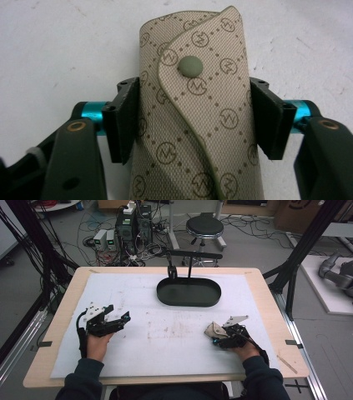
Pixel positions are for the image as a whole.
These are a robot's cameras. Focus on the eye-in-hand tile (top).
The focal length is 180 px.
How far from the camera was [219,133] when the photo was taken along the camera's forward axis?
73 mm

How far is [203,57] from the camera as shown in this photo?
8.2cm

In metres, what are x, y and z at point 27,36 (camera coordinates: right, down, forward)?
(-0.101, -0.043, 0.121)

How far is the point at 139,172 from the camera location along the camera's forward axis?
7.4cm

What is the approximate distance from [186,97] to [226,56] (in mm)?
29

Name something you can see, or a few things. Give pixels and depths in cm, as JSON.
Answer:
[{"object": "pouch", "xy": [196, 121], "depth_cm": 7.2}]

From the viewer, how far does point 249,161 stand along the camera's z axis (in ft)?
0.241

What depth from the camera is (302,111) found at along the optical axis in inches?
3.01

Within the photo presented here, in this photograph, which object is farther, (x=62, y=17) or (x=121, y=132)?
(x=62, y=17)

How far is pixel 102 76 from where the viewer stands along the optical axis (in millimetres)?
114

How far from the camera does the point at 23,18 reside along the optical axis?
0.126m

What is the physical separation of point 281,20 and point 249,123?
10.1 cm

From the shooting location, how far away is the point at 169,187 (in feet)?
0.225

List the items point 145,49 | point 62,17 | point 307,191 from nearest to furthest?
1. point 307,191
2. point 145,49
3. point 62,17

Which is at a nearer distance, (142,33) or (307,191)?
(307,191)

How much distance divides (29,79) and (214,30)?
114 millimetres

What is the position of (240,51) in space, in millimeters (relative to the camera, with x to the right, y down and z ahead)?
(31, -23, 88)
